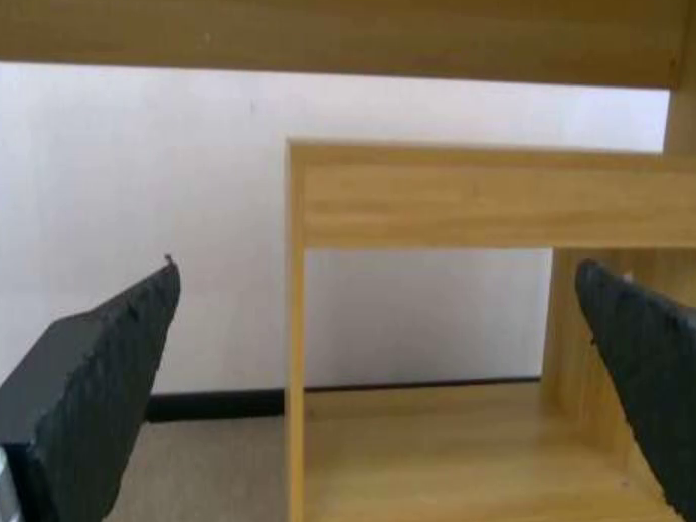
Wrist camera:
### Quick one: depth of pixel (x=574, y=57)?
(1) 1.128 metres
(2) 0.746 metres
(2) 0.746 metres

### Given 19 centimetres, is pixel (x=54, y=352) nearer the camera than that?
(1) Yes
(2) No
(1) Yes

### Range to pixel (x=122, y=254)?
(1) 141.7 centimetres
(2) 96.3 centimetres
(2) 96.3 centimetres

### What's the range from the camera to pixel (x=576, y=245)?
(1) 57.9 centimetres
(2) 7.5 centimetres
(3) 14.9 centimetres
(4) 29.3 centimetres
(1) 57.9 centimetres

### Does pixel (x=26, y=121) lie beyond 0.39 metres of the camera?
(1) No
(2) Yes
(2) Yes

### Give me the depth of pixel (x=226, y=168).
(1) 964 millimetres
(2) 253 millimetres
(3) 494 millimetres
(1) 964 millimetres

